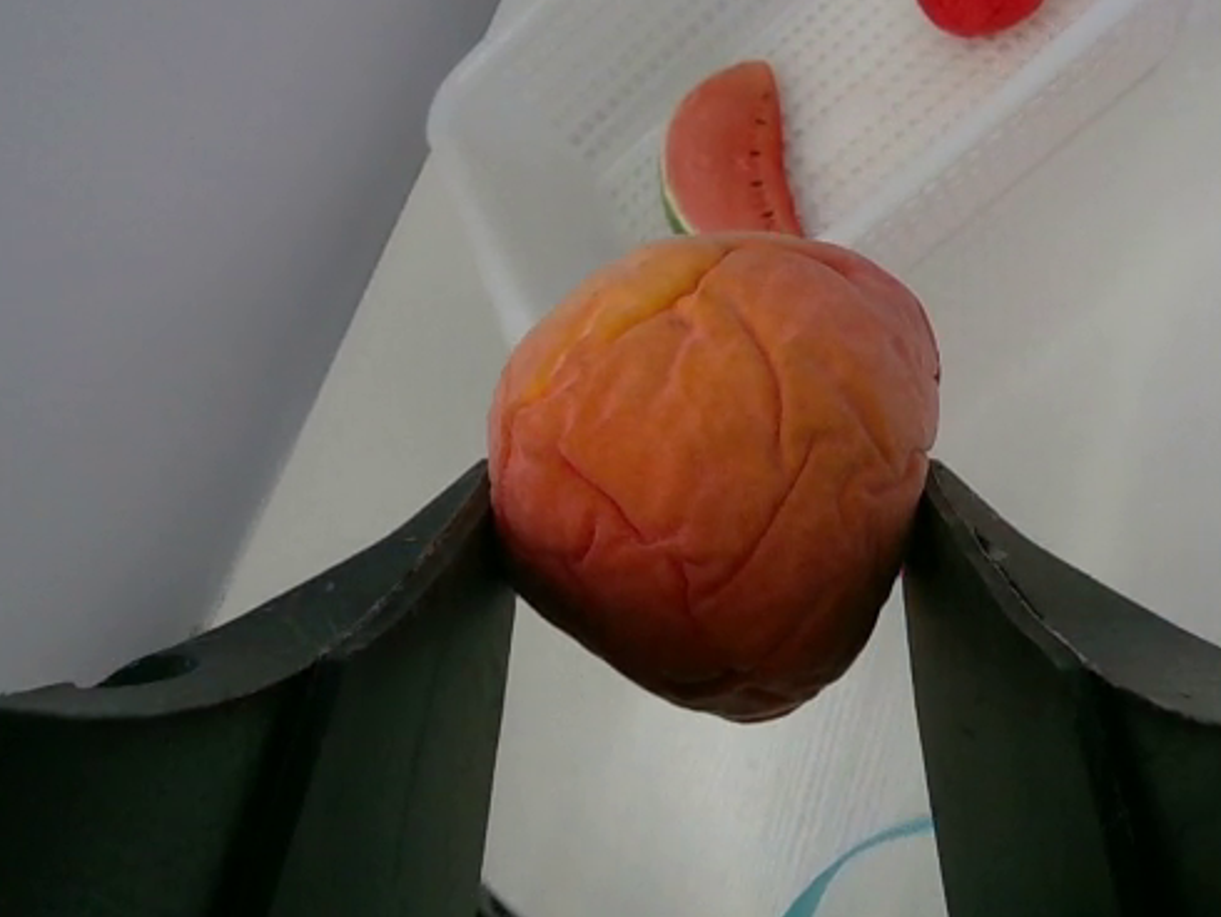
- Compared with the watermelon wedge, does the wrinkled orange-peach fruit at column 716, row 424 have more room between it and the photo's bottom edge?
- no
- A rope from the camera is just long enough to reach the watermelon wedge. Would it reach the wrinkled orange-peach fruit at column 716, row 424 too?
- yes
